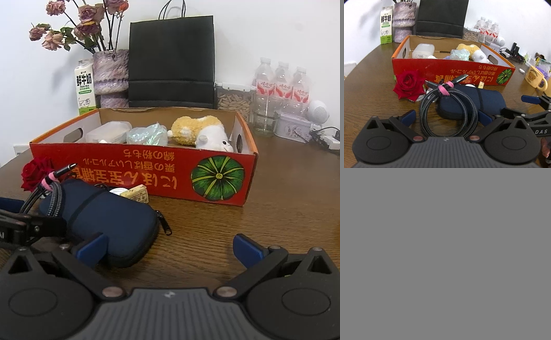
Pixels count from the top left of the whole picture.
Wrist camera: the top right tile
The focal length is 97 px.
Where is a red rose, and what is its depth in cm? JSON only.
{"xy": [408, 84], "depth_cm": 14.9}
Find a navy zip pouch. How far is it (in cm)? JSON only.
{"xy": [491, 100], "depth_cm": 17.4}
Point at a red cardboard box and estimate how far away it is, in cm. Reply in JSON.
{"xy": [447, 72], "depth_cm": 20.0}
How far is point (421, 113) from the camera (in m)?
0.14
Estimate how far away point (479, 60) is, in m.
0.33
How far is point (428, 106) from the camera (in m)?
0.15
